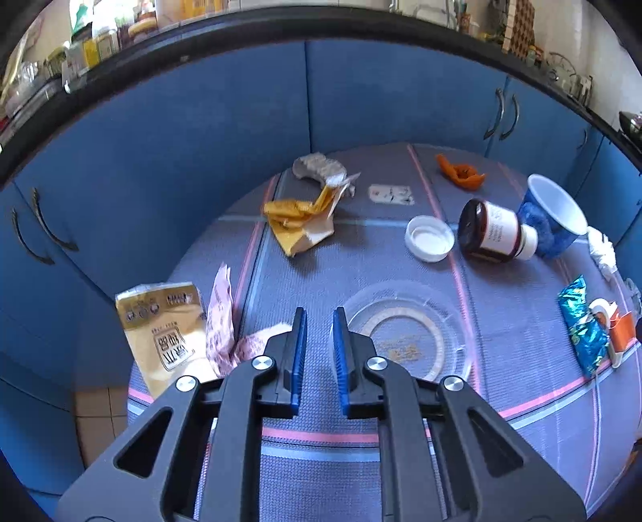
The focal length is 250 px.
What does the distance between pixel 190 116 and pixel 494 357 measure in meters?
0.315

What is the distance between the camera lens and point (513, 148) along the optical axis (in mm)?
393

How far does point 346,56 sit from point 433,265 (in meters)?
0.221

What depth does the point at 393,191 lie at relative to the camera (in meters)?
0.229

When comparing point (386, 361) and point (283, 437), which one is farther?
point (283, 437)

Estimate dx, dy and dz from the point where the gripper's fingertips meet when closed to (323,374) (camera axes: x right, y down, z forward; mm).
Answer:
(2, 31, 0)

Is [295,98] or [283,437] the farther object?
[295,98]

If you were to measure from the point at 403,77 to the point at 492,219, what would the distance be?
203 mm

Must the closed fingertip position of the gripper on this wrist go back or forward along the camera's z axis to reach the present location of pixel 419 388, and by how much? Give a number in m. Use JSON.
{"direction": "back", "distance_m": 0.062}

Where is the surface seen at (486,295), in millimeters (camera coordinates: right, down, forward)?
(126, 28, 156)

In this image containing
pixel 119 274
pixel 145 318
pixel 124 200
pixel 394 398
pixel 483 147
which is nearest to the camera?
pixel 394 398

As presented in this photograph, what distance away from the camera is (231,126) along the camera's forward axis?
207 millimetres

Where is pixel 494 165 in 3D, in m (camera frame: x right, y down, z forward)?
(0.249, -0.133, 0.270)

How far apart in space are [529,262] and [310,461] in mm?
240

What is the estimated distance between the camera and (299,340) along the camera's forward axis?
0.315 feet

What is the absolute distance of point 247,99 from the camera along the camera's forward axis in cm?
19.3

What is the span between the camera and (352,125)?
0.851ft

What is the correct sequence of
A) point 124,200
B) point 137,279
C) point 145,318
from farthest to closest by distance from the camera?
point 137,279 > point 124,200 > point 145,318

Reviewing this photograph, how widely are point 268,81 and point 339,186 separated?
133 mm

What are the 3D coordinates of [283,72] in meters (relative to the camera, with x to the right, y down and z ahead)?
(-0.035, -0.177, 0.186)

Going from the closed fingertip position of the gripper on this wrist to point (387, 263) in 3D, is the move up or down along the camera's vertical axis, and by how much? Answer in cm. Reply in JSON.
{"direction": "up", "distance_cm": 3.2}

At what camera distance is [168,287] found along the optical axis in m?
0.125

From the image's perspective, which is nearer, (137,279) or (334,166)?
(334,166)

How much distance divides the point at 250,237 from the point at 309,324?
3.46 inches

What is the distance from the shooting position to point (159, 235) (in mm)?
261

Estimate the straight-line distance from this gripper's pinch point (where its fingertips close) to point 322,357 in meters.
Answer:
0.024

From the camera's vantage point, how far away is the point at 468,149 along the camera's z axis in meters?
0.354
